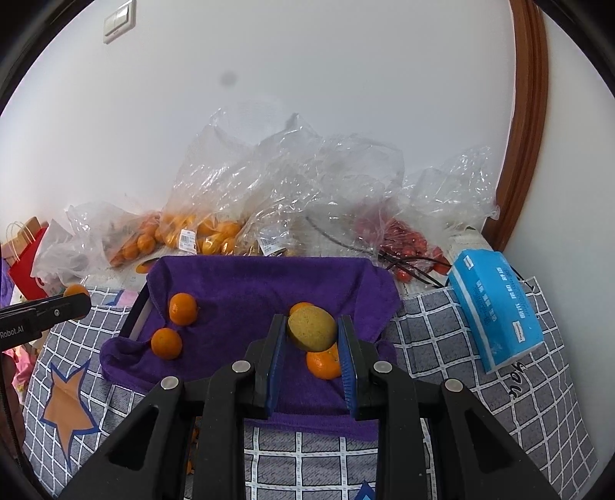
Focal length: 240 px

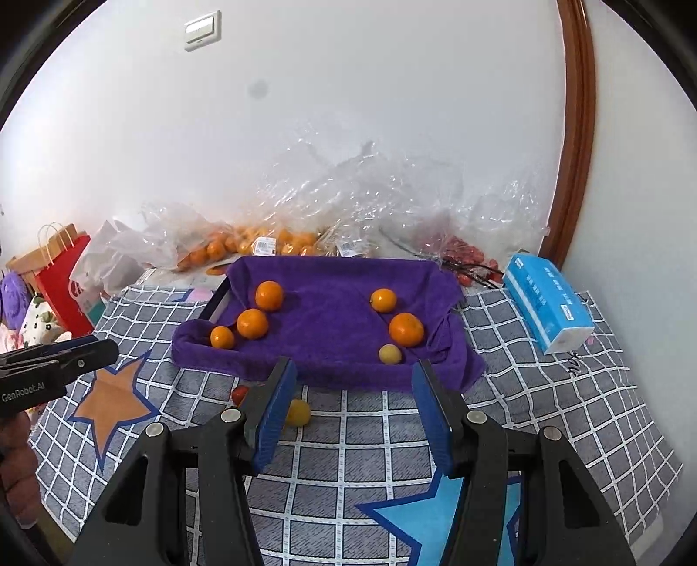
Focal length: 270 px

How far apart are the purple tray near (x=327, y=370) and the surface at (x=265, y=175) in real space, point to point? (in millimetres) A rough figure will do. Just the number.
361
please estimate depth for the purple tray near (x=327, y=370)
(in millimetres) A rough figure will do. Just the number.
264
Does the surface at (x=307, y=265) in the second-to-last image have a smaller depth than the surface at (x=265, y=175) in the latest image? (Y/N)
Y
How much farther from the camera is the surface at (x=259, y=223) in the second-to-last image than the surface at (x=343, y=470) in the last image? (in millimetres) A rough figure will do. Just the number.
135
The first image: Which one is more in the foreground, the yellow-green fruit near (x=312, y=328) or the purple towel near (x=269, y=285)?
yellow-green fruit
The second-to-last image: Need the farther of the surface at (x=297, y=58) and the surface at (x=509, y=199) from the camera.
surface at (x=509, y=199)
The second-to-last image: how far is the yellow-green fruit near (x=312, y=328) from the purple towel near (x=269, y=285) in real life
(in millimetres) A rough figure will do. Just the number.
219
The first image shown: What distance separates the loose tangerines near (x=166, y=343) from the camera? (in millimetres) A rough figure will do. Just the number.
228
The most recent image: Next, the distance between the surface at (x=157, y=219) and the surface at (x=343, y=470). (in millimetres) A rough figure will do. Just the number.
458
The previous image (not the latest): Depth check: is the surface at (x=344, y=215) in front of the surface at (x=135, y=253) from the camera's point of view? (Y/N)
Y
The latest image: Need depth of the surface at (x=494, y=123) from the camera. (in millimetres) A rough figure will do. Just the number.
401
